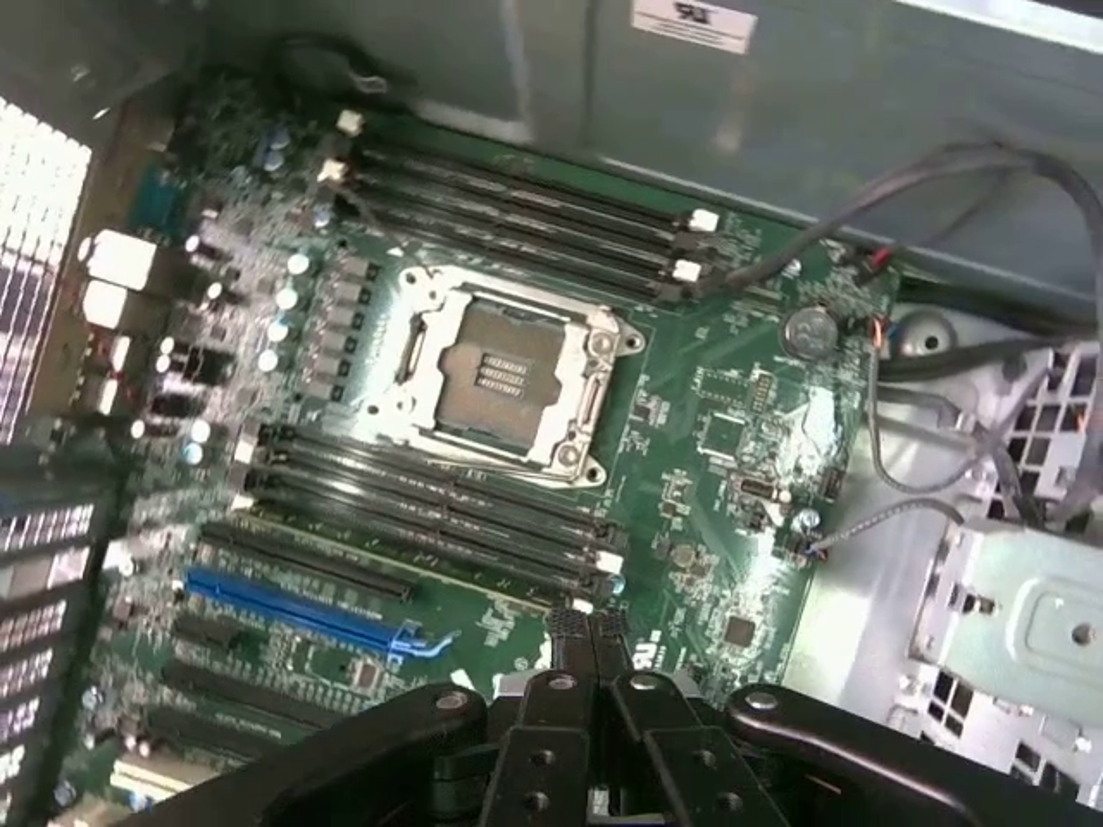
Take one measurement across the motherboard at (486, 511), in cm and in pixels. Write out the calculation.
Physical span ≈ 28.3 cm
Opposite edges: (132, 427), (807, 587)
Span in pixels = sqrt((807 - 132)^2 + (587 - 427)^2) = 694 px
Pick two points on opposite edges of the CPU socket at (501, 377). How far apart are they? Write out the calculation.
Physical span ≈ 8.3 cm
Opposite edges: (404, 351), (600, 405)
Span in pixels = sqrt((600 - 404)^2 + (405 - 351)^2) = 203 px
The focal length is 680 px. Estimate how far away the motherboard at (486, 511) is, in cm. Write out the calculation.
Depth = focal length * physical span / span in pixels = 680 * 28.3 / 694 = 27.7 cm
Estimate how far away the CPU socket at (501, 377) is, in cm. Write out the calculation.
Depth = focal length * physical span / span in pixels = 680 * 8.3 / 203 = 27.8 cm
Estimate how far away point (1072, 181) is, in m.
0.184
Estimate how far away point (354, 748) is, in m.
0.086
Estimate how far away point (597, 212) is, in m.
0.276
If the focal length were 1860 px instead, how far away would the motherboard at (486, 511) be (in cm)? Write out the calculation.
Depth = focal length * physical span / span in pixels = 1860 * 28.3 / 694 = 75.8 cm
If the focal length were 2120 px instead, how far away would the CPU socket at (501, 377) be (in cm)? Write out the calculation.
Depth = focal length * physical span / span in pixels = 2120 * 8.3 / 203 = 86.7 cm
